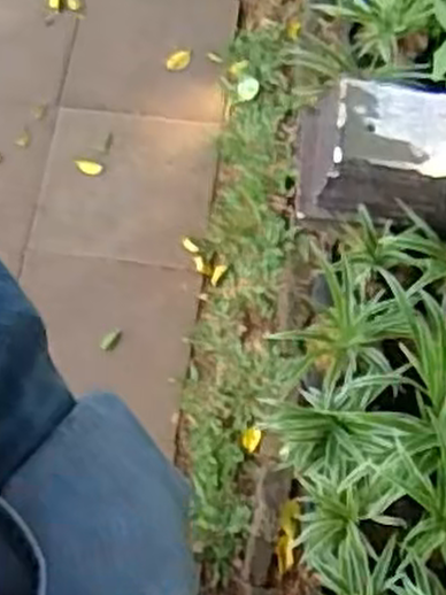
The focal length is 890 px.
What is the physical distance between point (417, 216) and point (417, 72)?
0.232 m

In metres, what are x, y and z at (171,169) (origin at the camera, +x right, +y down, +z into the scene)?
(-0.091, -0.230, 1.633)

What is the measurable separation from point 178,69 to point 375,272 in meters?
0.668

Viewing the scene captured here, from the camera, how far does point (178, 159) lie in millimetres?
1646

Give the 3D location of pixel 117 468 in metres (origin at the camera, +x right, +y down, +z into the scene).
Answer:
(-0.040, 0.065, 0.339)

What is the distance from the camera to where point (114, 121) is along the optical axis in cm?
165.9

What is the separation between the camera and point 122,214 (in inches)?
63.40

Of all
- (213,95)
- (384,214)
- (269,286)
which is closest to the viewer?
(384,214)

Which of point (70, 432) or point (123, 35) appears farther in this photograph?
point (123, 35)

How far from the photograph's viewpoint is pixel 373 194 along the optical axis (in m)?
1.330

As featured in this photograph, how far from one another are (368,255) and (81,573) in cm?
106.2

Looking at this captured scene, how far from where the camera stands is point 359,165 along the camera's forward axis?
1.298m

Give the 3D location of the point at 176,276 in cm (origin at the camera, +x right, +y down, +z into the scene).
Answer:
(-7.9, -3.6, 154.5)

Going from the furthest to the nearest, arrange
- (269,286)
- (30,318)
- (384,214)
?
(269,286)
(384,214)
(30,318)

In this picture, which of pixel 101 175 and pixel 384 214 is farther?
pixel 101 175

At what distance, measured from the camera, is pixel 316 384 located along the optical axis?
128.1 centimetres

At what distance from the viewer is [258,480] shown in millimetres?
1347

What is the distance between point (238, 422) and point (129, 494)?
107.3 cm

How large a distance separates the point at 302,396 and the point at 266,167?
0.527 meters

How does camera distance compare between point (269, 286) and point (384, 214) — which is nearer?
point (384, 214)

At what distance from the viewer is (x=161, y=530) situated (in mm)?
332

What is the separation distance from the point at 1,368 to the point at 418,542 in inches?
35.44

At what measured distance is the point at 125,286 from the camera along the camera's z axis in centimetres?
155.8
